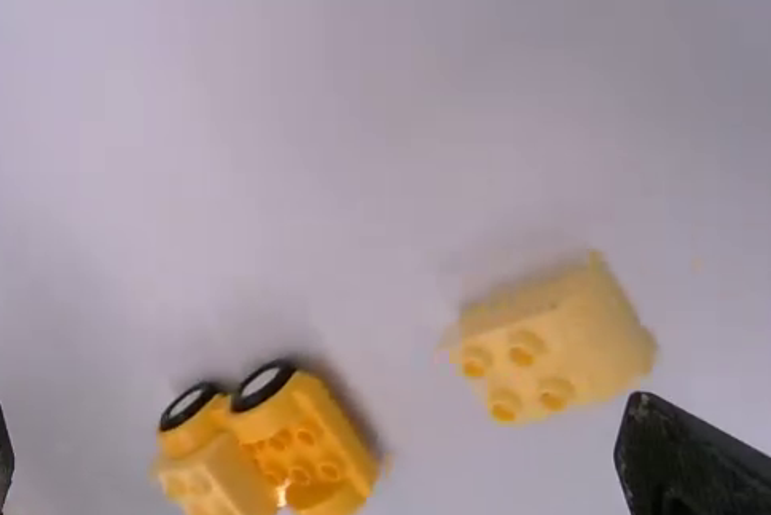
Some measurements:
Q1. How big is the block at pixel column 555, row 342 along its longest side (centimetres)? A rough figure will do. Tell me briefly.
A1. Best guess, 5 centimetres.

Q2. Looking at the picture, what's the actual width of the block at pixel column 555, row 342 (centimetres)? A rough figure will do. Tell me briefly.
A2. About 4 centimetres, judging by the image.

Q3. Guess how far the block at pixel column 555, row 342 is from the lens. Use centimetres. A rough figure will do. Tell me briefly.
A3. It's about 17 centimetres away.

